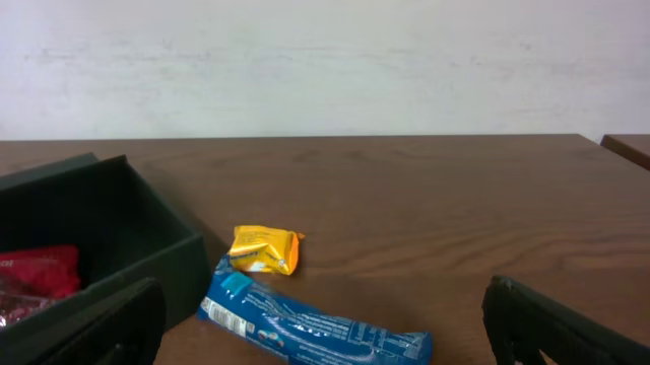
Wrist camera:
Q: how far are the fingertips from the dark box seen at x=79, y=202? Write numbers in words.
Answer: Fourteen inches
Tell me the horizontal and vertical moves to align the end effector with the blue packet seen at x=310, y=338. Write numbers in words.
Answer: Left by zero inches, down by five inches
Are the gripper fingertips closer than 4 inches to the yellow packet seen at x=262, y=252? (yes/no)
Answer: No
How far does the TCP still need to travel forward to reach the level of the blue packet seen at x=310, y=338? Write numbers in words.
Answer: Three inches
